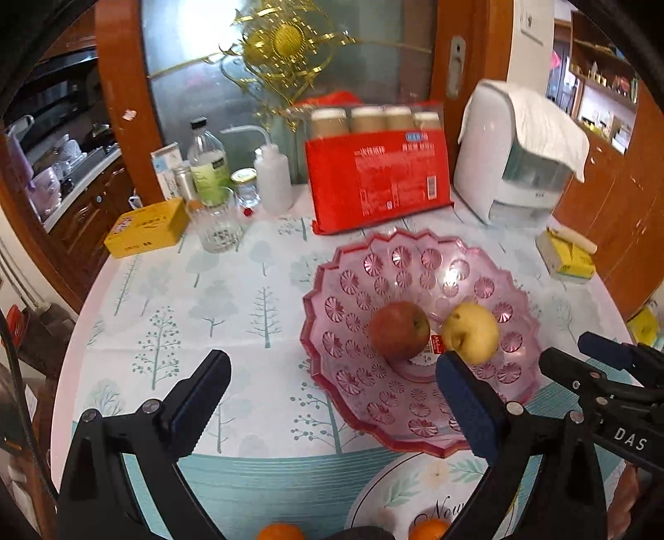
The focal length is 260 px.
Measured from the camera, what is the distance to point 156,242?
1.331 ft

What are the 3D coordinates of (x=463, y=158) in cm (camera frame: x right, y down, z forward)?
(28.0, -24.1, 45.6)

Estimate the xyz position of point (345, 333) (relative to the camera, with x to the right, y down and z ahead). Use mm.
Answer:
(15, 69, 273)

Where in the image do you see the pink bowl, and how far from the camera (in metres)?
(328, 299), 0.275 metres

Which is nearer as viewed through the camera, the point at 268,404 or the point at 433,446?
the point at 433,446

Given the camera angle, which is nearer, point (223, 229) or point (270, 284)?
point (270, 284)

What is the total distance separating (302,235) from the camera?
1.414 feet

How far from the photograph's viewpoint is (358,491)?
0.591 feet

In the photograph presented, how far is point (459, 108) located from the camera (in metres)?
0.446

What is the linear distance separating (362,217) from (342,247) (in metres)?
0.122

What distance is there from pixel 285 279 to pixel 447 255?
0.232 m

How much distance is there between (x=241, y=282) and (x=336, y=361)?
200 millimetres

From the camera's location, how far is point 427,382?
0.844 feet

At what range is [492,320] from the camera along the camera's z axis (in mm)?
241

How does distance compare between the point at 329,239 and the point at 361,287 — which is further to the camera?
the point at 329,239

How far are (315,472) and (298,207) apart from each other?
1.440ft

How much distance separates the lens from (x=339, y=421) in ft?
0.766

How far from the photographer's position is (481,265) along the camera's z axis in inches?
12.04
